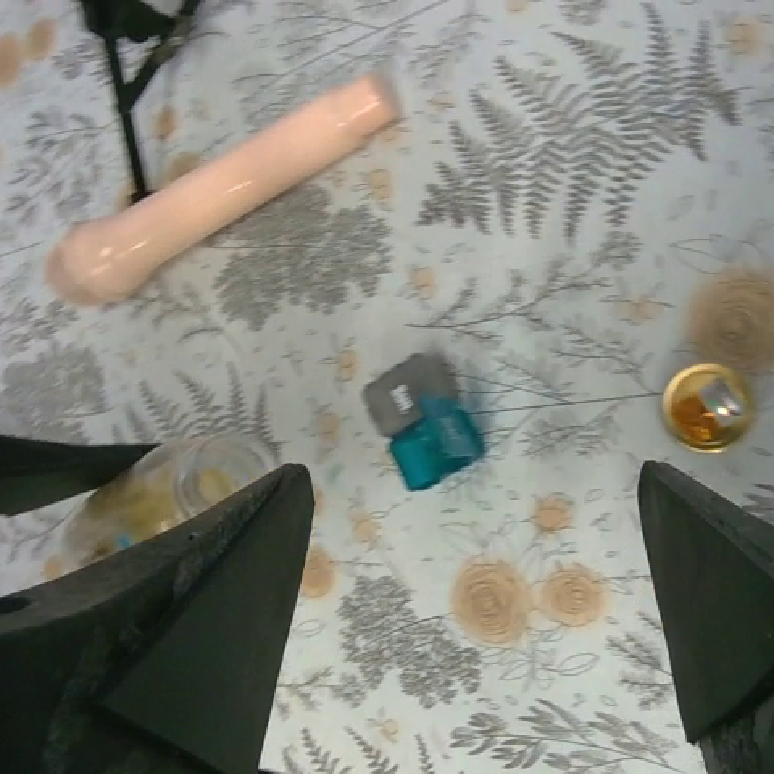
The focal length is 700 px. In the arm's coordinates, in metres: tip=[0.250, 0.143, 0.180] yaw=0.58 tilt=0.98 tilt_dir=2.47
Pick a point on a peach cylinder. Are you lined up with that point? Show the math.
Peach cylinder: pixel (112, 250)
Going straight down, the gripper lands at: (646, 446)
Gap right in the image ≈ -0.286 m
Gap up in the image ≈ 0.107 m
Image right, in the arm's axes = (cos(yaw), sin(yaw)) = (cos(0.58), sin(0.58)) = (0.836, 0.548)
Image up, in the arm's axes = (-sin(yaw), cos(yaw)) = (-0.548, 0.836)
Move = gap right × image right + gap up × image up = -0.286 × (0.836, 0.548) + 0.107 × (-0.548, 0.836) = (-0.298, -0.067) m
New position = tip + move = (0.250, 0.143) + (-0.298, -0.067) = (-0.048, 0.076) m
Distance to move = √((-0.298)² + (-0.067)²) = 0.305 m
Lined up (within 0.02 m)? 0.305 ≥ 0.02, so no
